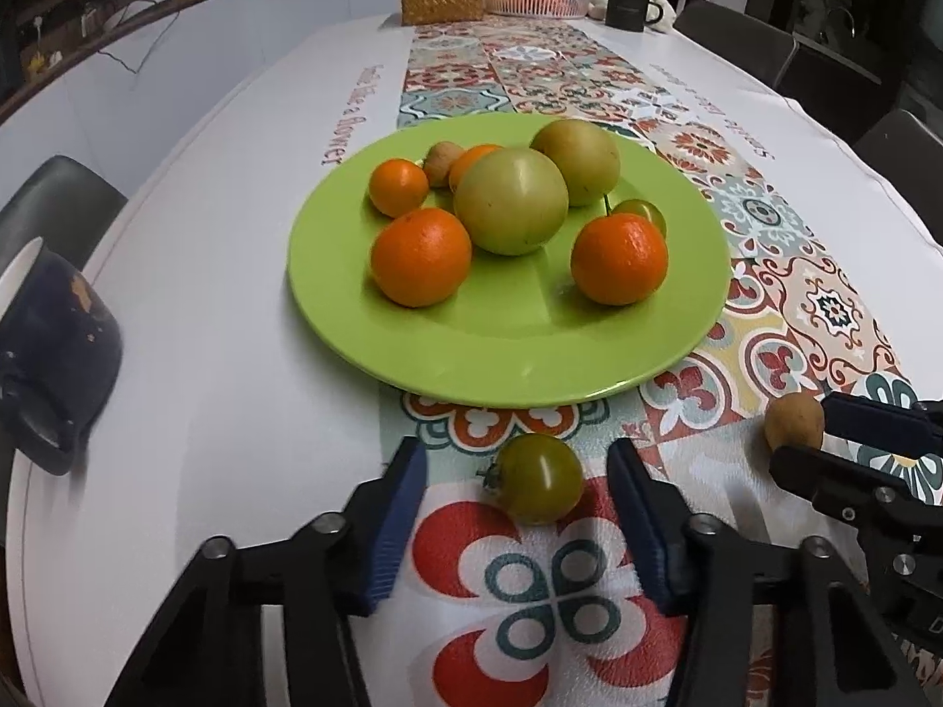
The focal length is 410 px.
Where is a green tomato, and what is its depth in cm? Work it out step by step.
Pixel: (533, 479)
Endpoints: (506, 512), (567, 444)
Apparent size = √((567 - 506)² + (512 - 444)²) = 91 px
Real size ≈ 2.7 cm
Distance from the camera = focal length · real size / apparent size = 410 · 2.7 / 91 = 12.2 cm
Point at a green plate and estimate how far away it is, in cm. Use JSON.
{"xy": [519, 339], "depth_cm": 15.8}
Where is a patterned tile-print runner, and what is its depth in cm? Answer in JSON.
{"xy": [548, 650], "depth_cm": 10.0}
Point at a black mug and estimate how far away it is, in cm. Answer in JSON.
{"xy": [628, 7], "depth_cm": 58.2}
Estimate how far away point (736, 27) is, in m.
0.557
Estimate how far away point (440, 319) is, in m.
0.162
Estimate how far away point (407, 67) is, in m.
0.393
